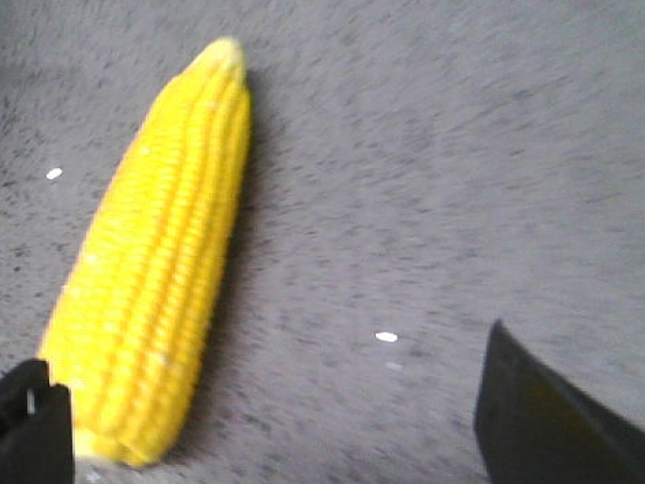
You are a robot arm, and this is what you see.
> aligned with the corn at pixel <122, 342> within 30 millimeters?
no
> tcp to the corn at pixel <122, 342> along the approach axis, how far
84 millimeters in the pointing direction.
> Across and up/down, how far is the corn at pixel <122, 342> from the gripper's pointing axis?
Move the gripper 45 millimeters to the left and 38 millimeters down.
